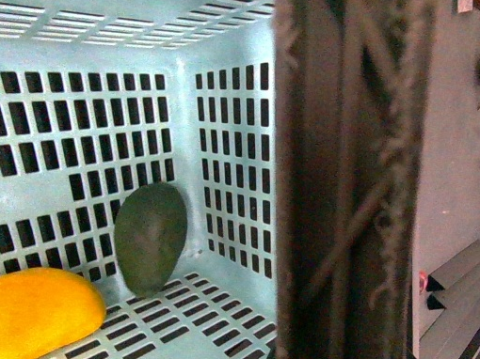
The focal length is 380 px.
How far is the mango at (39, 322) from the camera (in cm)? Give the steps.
Physical span ≈ 6.0 cm
Edges: (26, 270), (47, 354)
Span in the image = sqrt((47 - 26)^2 + (354 - 270)^2) = 87 px
Depth = focal length * physical span / span in the image = 380 * 6.0 / 87 = 26.2 cm
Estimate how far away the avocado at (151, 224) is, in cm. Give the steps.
Physical span ≈ 9.6 cm
Edges: (151, 184), (151, 296)
Span in the image = 296 - 184 = 112 px
Depth = focal length * physical span / span in the image = 380 * 9.6 / 112 = 32.6 cm
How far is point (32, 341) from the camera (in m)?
0.247
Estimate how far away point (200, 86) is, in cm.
31.7
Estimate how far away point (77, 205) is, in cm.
28.9
